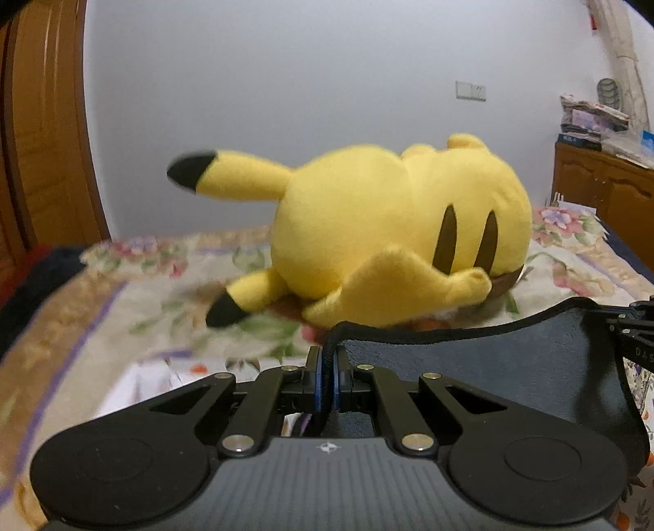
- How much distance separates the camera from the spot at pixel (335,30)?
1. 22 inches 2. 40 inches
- 2
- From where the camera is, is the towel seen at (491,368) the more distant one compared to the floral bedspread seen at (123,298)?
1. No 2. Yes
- 1
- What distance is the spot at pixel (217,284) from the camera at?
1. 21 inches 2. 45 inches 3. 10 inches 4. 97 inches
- 1
